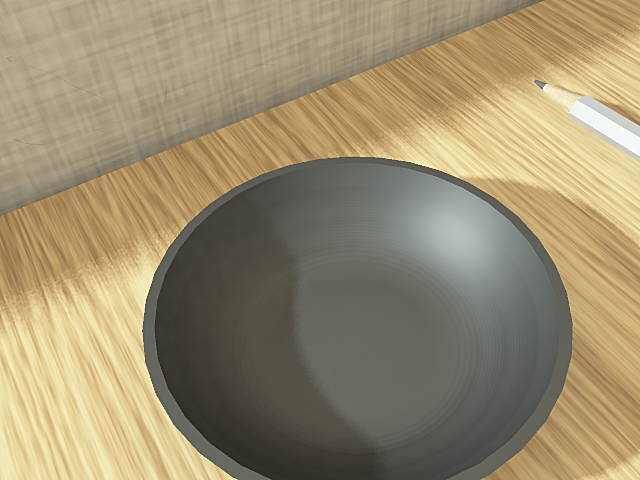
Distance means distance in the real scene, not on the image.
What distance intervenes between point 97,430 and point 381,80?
0.566 ft

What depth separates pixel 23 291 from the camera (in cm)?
20.8

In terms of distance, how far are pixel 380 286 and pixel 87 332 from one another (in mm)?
87

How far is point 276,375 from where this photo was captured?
0.180 m

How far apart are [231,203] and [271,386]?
0.054 metres

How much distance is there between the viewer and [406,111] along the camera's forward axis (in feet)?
0.851

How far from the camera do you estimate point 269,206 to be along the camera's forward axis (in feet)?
0.664

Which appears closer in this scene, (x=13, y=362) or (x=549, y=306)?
(x=549, y=306)

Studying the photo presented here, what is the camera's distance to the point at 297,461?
0.157 metres

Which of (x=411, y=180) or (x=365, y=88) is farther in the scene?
(x=365, y=88)

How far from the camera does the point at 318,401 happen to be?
17.5 centimetres

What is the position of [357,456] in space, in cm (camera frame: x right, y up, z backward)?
(0.9, -5.2, -16.2)

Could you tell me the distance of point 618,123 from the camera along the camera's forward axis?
0.235 meters

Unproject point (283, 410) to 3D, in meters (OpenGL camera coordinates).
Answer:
(-0.009, -0.044, -0.173)

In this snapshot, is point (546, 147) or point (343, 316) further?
point (546, 147)

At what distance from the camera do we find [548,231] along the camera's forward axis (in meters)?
0.216

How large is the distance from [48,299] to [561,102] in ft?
0.630
